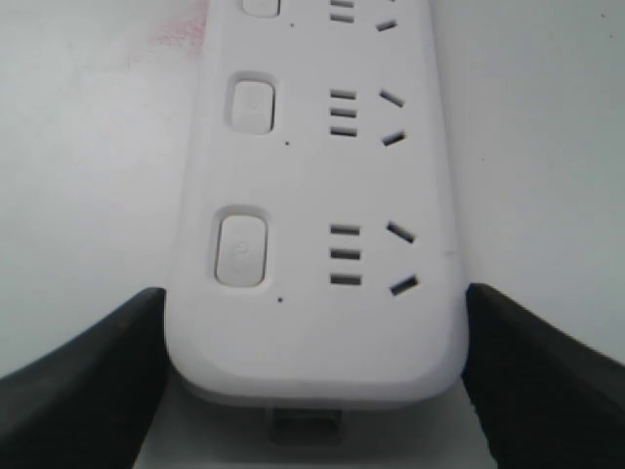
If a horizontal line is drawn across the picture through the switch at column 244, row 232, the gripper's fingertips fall below it.
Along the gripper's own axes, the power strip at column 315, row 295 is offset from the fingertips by 0.1cm to the left, 1.9cm up and 1.1cm back.
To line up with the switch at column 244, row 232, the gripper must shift left.
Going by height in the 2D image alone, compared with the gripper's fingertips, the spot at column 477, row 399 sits lower.
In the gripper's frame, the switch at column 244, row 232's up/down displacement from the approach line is 3.0cm up.
